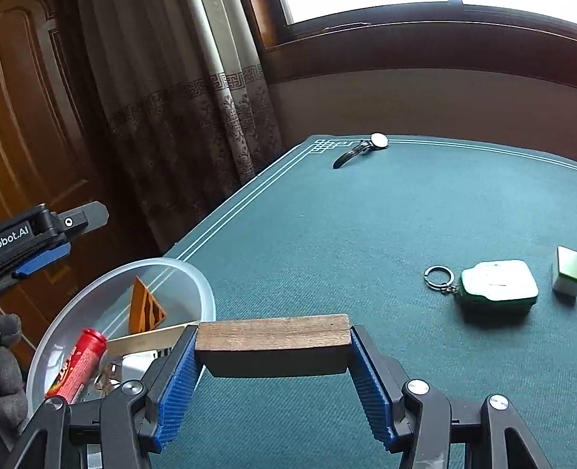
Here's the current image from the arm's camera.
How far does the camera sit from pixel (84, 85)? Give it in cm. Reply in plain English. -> The range from the camera to pixel (84, 85) is 83.5 cm.
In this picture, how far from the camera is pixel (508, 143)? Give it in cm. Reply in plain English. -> Pixel (508, 143) lies at roughly 50.0 cm from the camera.
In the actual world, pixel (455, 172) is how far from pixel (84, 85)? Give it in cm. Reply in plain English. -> Pixel (455, 172) and pixel (84, 85) are 125.9 cm apart.
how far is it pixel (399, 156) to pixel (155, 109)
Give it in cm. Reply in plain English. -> Pixel (155, 109) lies at a distance from pixel (399, 156) of about 73.4 cm.
